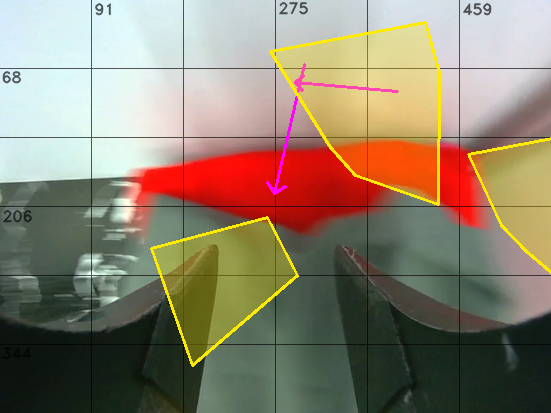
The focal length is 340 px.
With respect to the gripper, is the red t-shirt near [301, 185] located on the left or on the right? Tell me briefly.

For the red t-shirt near [301, 185], it's right.

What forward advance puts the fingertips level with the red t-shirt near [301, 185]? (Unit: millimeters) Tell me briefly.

76 mm ahead.

